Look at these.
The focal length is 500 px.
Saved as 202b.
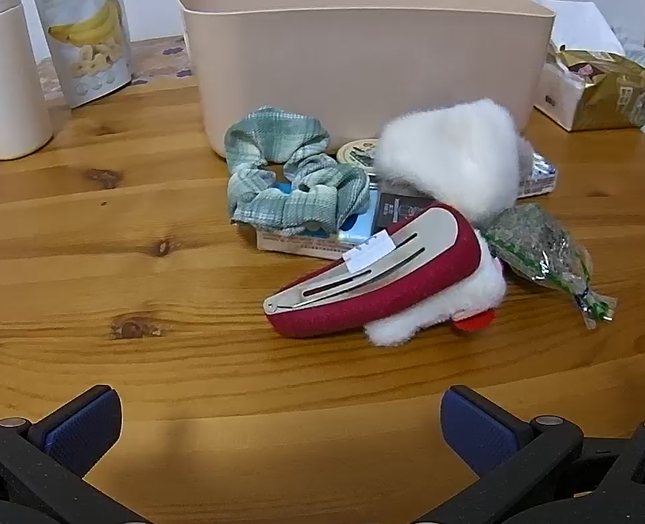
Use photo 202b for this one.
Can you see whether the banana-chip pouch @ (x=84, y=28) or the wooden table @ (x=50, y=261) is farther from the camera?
banana-chip pouch

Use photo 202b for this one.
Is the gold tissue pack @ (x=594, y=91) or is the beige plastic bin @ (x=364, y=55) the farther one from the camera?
gold tissue pack

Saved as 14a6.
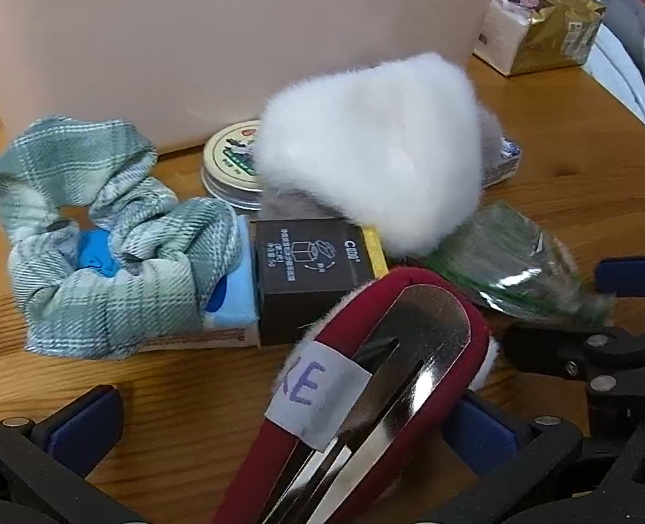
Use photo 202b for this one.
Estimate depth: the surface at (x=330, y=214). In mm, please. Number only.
245

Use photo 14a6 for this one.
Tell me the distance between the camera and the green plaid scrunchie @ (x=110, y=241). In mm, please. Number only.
143

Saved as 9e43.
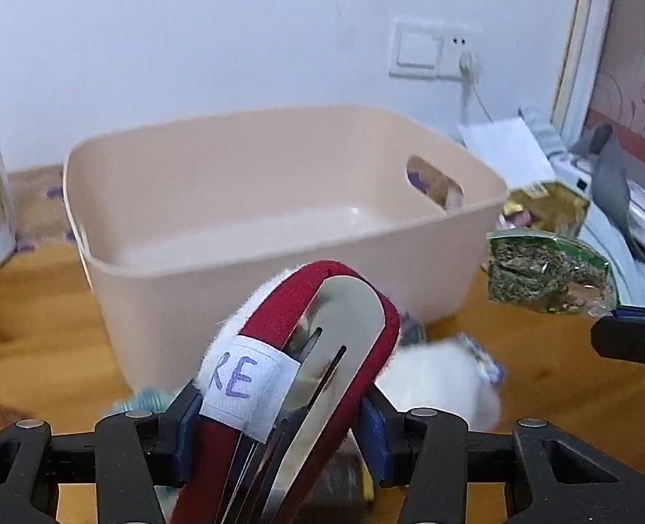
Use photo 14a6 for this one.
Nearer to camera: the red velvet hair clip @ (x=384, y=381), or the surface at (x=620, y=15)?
red velvet hair clip @ (x=384, y=381)

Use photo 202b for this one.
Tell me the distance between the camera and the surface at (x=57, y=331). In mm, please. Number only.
232

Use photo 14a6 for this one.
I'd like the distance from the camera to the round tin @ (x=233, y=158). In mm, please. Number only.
205

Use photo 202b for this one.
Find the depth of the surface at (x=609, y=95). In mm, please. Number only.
405

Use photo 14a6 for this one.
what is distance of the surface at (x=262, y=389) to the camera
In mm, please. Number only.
163

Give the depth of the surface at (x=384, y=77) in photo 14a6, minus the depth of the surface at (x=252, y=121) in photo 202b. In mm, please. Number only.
-98

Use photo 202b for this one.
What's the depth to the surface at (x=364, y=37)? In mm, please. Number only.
291

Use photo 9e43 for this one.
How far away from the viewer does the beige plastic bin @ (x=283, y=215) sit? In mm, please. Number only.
473

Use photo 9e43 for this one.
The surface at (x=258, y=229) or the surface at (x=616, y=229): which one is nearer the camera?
surface at (x=258, y=229)

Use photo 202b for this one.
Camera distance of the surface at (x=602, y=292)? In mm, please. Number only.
263

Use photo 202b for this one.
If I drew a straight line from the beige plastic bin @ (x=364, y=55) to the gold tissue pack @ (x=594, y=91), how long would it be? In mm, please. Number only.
252

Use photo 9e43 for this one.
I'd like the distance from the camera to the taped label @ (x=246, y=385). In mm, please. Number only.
121

